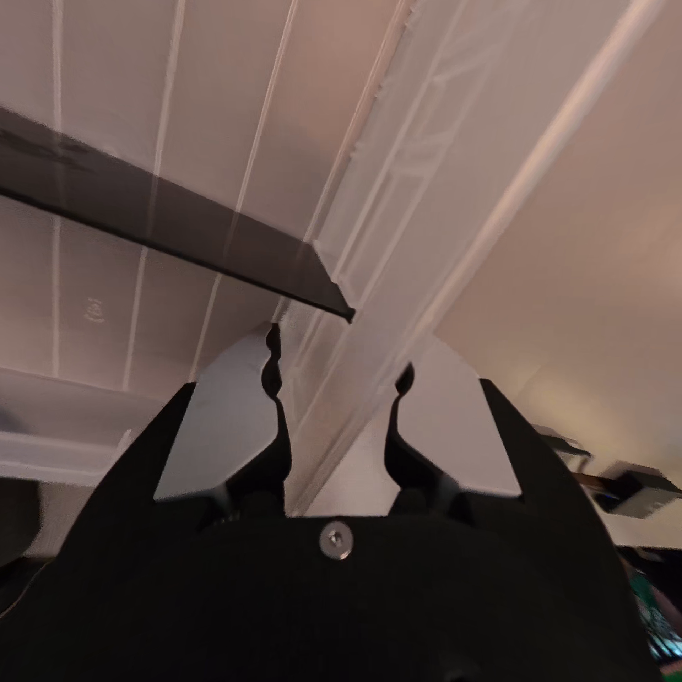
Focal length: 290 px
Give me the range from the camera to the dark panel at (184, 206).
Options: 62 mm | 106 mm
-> 106 mm
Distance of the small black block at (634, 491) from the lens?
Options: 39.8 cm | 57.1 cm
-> 39.8 cm
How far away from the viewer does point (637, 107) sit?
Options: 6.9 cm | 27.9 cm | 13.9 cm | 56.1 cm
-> 13.9 cm
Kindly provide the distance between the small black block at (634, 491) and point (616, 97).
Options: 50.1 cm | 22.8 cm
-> 50.1 cm
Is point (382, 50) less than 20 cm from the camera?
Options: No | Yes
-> Yes
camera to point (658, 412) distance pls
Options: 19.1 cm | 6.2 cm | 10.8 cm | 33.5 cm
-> 33.5 cm
